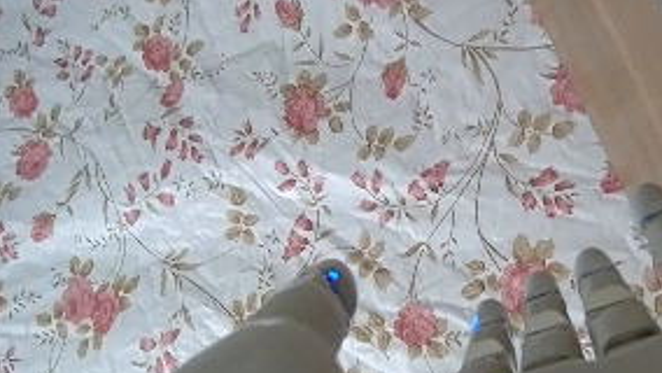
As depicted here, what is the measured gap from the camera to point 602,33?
0.391 metres

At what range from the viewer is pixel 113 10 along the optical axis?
821 millimetres

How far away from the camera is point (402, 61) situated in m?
0.631

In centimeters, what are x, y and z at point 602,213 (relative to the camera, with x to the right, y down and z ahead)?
(28.5, 2.5, 50.1)

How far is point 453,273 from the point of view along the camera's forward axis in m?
0.554

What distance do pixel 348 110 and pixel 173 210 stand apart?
25.6 centimetres

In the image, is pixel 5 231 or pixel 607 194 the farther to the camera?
pixel 5 231

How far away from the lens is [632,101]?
0.377 m

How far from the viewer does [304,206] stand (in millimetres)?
646

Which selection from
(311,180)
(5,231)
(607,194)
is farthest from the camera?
(5,231)

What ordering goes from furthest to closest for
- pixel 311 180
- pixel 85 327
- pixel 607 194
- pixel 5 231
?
pixel 5 231 > pixel 85 327 > pixel 311 180 > pixel 607 194

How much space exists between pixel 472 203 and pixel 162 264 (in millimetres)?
403

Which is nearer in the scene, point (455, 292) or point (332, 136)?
point (455, 292)

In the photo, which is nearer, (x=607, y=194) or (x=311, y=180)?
(x=607, y=194)

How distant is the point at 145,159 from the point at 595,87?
1.834ft

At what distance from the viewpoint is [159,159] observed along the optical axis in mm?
732

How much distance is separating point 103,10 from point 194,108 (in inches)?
8.37

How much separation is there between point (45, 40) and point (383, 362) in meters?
0.654

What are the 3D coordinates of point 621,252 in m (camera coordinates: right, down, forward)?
(0.299, 0.062, 0.485)

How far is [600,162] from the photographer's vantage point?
51.1 cm

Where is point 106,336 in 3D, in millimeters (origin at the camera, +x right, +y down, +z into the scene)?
(-278, 180, 715)

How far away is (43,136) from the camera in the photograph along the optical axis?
0.825 meters

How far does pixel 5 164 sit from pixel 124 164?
205mm
